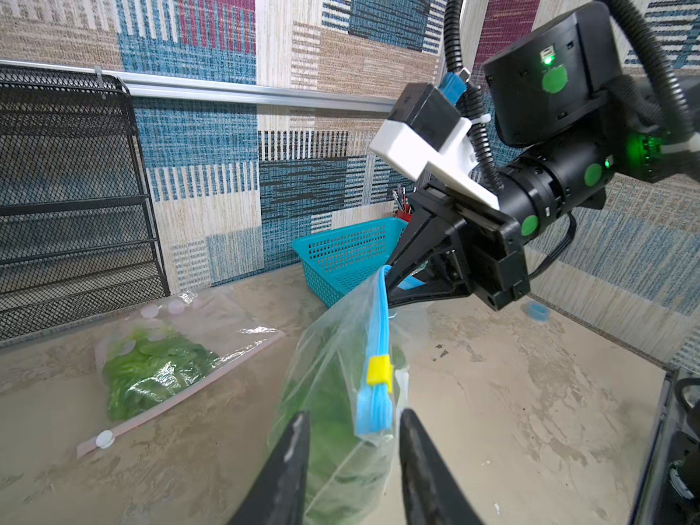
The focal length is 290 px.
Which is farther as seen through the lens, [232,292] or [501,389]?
[232,292]

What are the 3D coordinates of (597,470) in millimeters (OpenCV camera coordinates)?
(349, 273, 413)

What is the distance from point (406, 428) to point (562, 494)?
45.8 cm

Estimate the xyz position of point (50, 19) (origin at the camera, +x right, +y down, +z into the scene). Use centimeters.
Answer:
(-39.3, -30.0, 38.5)

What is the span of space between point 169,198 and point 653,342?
3.426 ft

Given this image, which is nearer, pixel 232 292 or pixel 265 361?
pixel 265 361

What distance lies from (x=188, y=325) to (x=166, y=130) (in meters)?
0.324

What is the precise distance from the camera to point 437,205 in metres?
0.220

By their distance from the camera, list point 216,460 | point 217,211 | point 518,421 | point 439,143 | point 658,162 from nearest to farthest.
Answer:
point 439,143
point 658,162
point 216,460
point 518,421
point 217,211

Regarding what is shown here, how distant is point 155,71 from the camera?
471 millimetres

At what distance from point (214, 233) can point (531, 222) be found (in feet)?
2.039

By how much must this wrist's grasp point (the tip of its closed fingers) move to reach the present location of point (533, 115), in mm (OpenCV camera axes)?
(130, -147, 109)

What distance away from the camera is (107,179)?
50.1 centimetres

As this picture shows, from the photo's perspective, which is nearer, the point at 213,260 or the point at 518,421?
the point at 518,421

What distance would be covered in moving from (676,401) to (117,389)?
0.892m

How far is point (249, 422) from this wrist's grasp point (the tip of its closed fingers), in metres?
0.386

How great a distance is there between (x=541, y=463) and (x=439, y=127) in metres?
0.469

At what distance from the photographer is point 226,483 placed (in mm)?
356

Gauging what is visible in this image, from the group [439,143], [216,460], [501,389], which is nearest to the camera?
[439,143]

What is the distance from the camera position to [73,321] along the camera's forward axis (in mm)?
528

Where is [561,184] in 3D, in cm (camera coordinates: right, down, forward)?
(15.4, -5.3, 20.8)

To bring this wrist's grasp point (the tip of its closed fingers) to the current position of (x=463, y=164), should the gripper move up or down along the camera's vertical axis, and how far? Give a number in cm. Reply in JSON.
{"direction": "up", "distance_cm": 10.7}

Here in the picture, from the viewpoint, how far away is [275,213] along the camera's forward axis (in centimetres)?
72.3

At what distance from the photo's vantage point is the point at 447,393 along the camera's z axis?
487 millimetres

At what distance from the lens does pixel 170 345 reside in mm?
419

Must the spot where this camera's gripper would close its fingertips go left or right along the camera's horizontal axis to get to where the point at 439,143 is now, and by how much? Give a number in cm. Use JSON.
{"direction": "right", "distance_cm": 5.1}

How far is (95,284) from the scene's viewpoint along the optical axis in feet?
1.799
